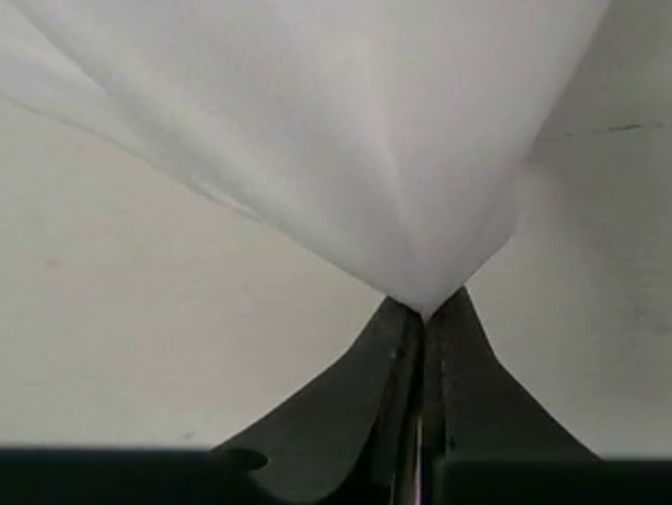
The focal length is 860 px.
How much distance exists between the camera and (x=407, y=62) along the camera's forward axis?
20.3 cm

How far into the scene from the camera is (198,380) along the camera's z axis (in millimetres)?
281

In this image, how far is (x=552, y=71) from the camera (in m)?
0.20

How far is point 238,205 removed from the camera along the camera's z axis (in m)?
0.24

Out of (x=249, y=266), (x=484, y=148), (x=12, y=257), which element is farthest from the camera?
(x=12, y=257)

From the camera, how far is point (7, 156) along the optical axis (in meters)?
0.26

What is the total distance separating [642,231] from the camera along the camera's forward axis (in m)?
0.21

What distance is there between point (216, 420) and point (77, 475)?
257mm

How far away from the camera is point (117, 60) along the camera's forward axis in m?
0.23

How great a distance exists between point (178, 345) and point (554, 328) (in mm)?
116

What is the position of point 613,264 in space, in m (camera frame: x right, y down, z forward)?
(0.072, 0.003, 0.216)

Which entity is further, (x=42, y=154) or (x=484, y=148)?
(x=42, y=154)

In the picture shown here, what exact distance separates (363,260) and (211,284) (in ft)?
0.17

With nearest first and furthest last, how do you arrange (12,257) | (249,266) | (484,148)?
1. (484,148)
2. (249,266)
3. (12,257)

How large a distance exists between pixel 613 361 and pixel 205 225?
12.0 centimetres

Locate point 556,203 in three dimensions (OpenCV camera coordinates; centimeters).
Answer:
(5.6, -1.3, 21.3)

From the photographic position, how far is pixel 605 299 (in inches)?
8.74

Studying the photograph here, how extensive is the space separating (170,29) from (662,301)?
14.4 cm

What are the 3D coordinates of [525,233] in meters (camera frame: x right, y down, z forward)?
(0.050, -0.005, 0.220)

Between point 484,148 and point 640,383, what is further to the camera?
point 640,383

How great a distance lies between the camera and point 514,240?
222mm

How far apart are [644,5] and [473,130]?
0.05 metres

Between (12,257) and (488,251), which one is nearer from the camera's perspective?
(488,251)
